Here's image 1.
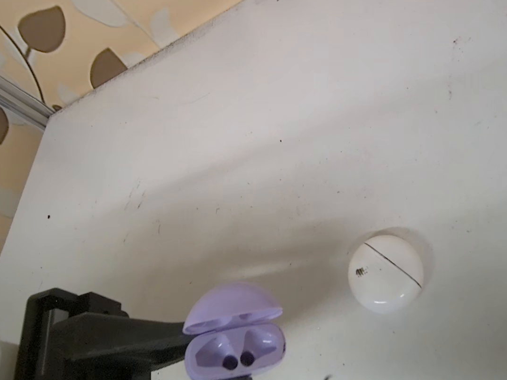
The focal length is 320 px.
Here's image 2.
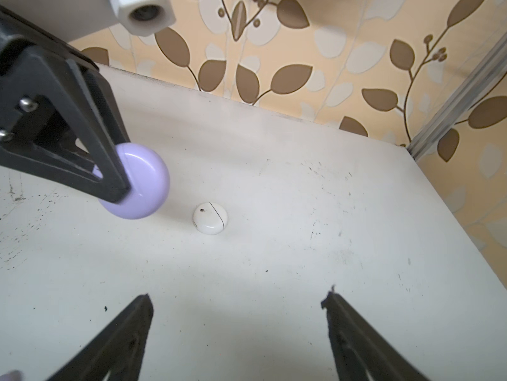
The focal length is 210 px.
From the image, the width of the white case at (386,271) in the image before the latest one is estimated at 4.9 cm.
